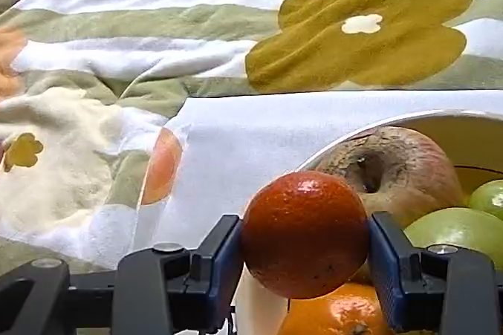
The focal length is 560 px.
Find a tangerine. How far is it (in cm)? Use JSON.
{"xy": [303, 232], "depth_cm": 13.6}
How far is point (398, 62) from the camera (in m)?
0.630
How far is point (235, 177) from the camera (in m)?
0.322
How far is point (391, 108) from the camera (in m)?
0.359
